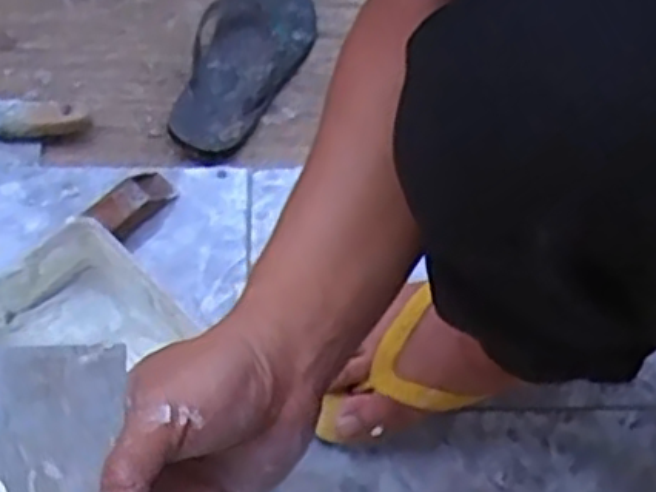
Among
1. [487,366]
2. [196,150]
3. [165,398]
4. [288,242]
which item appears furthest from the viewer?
[196,150]

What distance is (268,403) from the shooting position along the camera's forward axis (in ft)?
1.314

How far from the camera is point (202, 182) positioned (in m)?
0.735

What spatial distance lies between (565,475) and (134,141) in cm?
45.2

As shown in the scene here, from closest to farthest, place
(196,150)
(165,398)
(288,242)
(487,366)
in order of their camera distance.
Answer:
(165,398) → (288,242) → (487,366) → (196,150)

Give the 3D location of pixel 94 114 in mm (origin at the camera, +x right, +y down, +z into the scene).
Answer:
(-207, -116, 811)

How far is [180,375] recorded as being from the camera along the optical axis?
390 mm

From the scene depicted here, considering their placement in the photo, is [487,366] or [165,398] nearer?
[165,398]

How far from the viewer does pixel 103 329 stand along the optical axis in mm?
688

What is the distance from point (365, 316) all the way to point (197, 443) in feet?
0.343

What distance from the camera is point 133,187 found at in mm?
703

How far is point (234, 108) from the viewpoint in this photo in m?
0.812

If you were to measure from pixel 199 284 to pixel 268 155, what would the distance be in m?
0.157

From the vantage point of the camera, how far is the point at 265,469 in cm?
41.4

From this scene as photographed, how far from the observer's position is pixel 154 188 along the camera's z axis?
718 millimetres

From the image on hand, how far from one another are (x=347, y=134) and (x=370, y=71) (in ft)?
0.109

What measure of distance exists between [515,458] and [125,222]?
1.107 feet

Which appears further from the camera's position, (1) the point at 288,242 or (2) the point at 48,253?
(2) the point at 48,253

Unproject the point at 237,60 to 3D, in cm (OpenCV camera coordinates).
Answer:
(-8.1, -16.5, 82.7)

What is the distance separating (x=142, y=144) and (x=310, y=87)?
16.2 cm

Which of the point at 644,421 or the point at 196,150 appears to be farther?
the point at 196,150

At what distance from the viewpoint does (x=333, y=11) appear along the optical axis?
2.891ft

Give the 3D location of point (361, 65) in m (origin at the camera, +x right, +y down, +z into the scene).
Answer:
(0.016, -0.090, 0.466)
